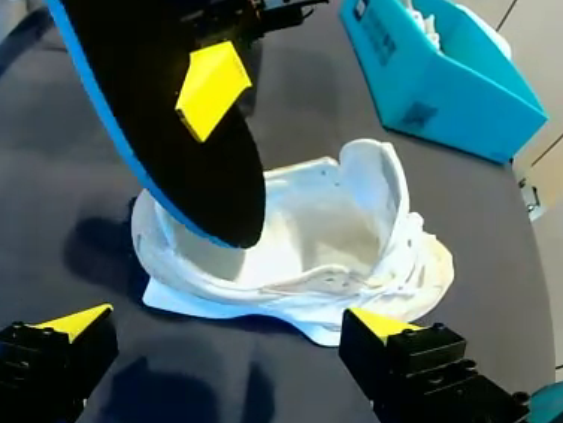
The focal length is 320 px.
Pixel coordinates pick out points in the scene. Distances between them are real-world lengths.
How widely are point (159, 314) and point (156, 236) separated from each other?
102 millimetres

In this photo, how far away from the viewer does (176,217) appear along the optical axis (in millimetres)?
110

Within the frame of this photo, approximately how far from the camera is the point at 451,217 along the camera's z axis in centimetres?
38.2

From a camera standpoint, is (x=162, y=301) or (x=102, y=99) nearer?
(x=102, y=99)

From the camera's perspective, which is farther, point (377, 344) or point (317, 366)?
point (317, 366)

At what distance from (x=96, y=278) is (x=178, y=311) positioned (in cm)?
7.7

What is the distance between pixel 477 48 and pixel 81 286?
80.0 cm

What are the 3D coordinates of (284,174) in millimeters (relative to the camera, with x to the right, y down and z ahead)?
(2, -25, 213)

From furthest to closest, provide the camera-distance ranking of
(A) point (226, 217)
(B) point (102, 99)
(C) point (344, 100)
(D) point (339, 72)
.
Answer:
(D) point (339, 72)
(C) point (344, 100)
(A) point (226, 217)
(B) point (102, 99)

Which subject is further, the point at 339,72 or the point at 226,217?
the point at 339,72

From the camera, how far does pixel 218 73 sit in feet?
0.403

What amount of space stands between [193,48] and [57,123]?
0.269 m

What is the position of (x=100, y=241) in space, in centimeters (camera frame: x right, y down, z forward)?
(-15.8, 2.8, 24.4)

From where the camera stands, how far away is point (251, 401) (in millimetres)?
221

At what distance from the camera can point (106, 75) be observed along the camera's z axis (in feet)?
0.234

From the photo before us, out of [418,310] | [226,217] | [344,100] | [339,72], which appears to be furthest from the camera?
[339,72]

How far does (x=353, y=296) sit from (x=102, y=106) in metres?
0.179

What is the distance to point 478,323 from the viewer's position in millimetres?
318

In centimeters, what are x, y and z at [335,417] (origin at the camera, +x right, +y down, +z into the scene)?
(5.4, 18.0, 23.1)

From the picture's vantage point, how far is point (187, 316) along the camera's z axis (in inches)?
9.44

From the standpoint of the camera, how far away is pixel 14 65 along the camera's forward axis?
304 mm

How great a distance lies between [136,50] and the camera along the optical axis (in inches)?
3.34

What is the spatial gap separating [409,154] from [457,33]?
0.450 meters
